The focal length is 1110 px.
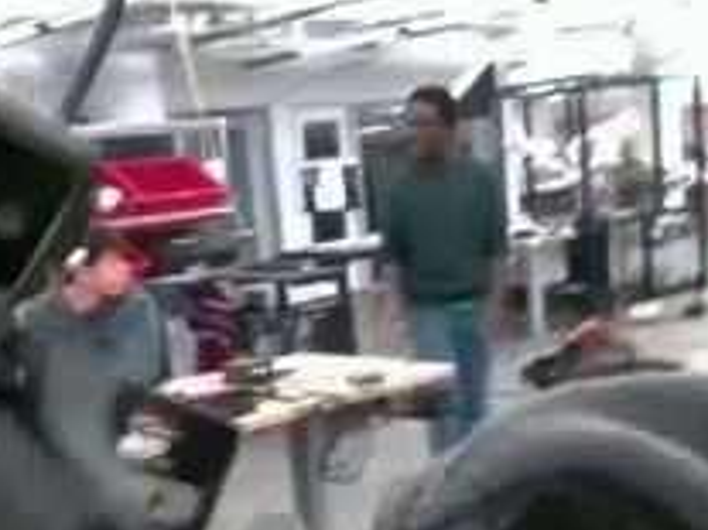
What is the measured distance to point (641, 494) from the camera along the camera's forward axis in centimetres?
10.1

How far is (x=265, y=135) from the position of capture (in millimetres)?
5895

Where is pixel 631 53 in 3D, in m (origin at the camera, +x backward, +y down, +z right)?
(-5.963, -1.076, 1.411)

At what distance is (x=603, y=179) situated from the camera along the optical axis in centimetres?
597.2

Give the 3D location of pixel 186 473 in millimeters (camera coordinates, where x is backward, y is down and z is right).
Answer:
(-293, 57, -46)

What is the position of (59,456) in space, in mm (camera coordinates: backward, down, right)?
(-244, 44, -67)

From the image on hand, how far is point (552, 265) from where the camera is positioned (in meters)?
6.017

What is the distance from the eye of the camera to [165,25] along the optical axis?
18.879 ft

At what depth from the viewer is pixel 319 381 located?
321.6 centimetres

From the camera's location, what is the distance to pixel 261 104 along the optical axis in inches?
232.01

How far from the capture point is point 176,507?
0.944 feet

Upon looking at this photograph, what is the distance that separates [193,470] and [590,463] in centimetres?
20.7

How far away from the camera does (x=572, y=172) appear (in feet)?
19.655
